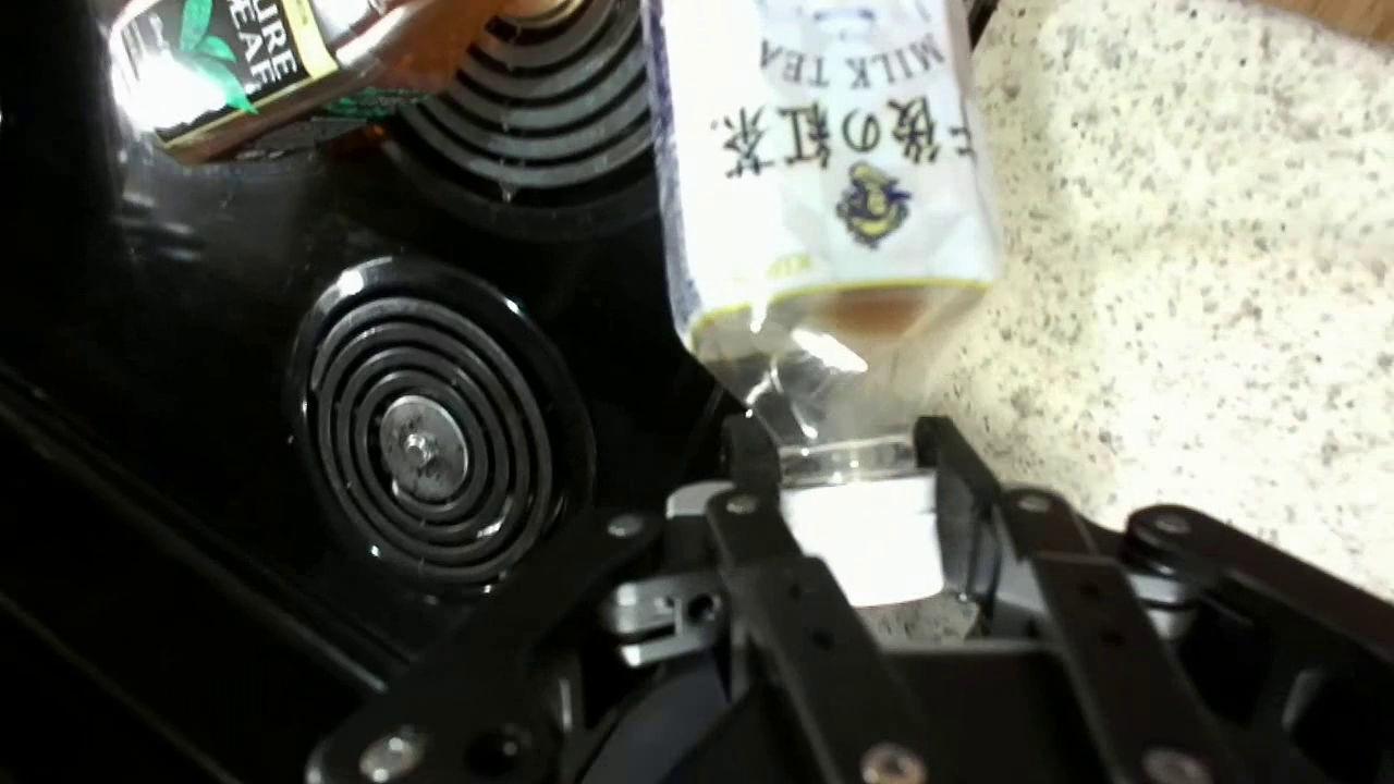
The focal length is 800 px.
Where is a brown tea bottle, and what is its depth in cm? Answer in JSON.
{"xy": [327, 76], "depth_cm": 28.2}
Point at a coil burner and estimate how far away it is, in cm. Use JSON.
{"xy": [535, 143], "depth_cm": 32.7}
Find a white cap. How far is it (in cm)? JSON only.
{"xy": [865, 539], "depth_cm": 14.4}
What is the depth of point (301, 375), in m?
0.426
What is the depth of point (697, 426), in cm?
35.7
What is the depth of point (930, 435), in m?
0.162
